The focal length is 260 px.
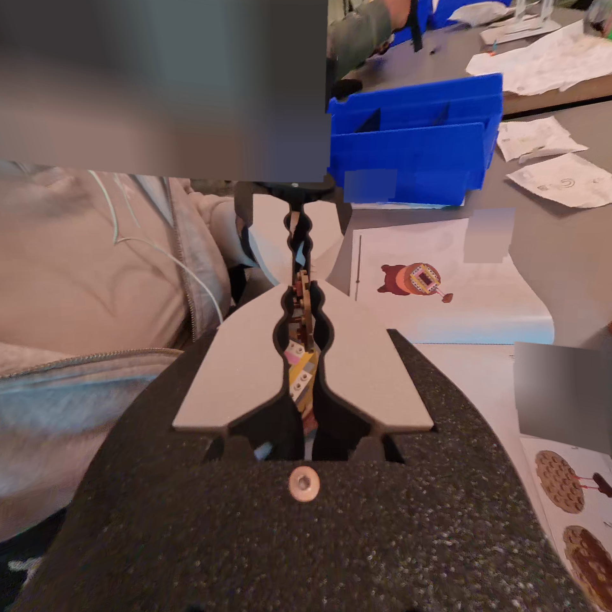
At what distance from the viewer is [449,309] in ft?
0.84

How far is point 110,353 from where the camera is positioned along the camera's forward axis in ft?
0.53

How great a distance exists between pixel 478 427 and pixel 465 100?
21.65 inches

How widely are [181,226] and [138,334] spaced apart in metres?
0.11

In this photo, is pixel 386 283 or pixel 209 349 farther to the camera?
pixel 386 283

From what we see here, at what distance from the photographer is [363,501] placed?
4.7cm

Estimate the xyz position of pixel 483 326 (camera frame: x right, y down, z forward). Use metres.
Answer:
(0.164, 0.019, 0.237)

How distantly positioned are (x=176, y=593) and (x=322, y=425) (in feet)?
0.15

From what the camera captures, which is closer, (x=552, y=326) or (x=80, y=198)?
(x=80, y=198)

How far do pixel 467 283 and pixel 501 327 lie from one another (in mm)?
63

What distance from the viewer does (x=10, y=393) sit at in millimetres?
132

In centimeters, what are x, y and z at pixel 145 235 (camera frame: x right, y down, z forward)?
(-14.6, -6.4, 23.5)

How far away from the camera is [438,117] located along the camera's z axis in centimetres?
44.6

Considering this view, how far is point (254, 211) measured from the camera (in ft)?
0.59

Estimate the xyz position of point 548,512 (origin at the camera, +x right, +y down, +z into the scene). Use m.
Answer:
(0.151, 0.129, 0.161)

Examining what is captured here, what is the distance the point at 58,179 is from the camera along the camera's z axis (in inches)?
6.77

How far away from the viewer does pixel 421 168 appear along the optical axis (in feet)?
1.12

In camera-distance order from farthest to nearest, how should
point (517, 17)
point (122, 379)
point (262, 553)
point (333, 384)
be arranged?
point (517, 17) > point (122, 379) > point (333, 384) > point (262, 553)

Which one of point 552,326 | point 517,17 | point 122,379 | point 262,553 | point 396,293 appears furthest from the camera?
point 517,17

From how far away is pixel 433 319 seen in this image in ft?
0.83

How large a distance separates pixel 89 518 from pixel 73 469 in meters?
0.18

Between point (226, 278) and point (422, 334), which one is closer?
point (422, 334)

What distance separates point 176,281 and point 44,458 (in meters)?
0.16
